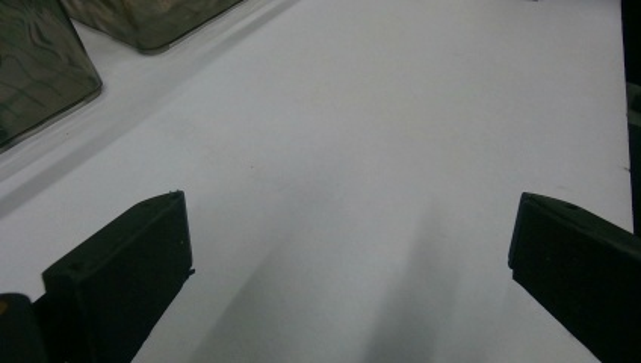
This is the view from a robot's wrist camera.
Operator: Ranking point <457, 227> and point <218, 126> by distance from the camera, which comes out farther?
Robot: In terms of distance to the camera, between point <457, 227> and point <218, 126> the larger belongs to point <218, 126>.
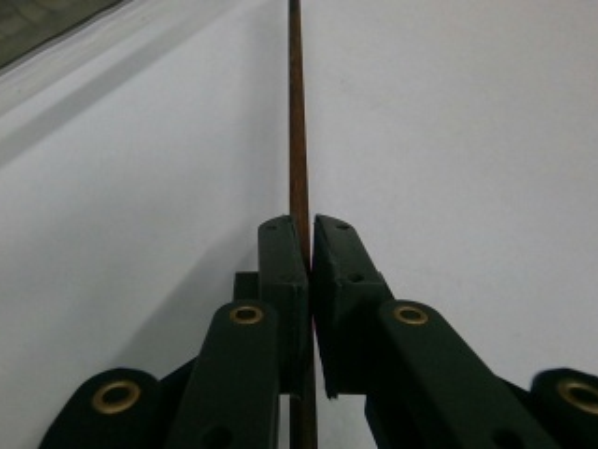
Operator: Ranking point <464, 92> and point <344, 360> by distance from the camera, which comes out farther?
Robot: In terms of distance to the camera, between point <464, 92> and point <344, 360> the larger belongs to point <464, 92>.
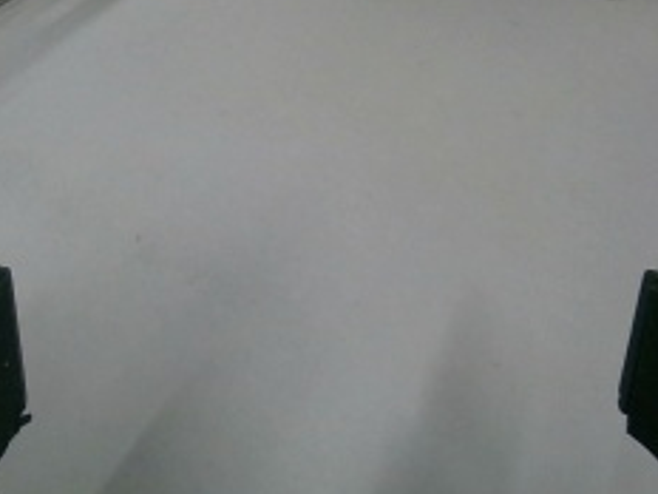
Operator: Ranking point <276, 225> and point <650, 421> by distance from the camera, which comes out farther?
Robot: In terms of distance to the camera, between point <276, 225> and point <650, 421> the larger belongs to point <276, 225>.
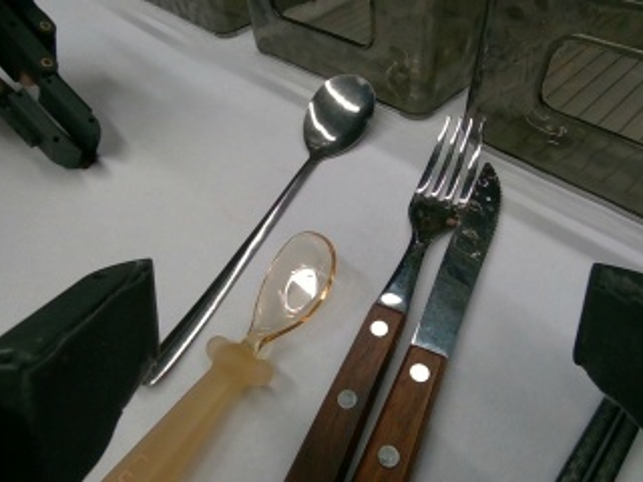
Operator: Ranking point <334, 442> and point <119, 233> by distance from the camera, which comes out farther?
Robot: In terms of distance to the camera, between point <334, 442> and point <119, 233> the larger belongs to point <119, 233>.
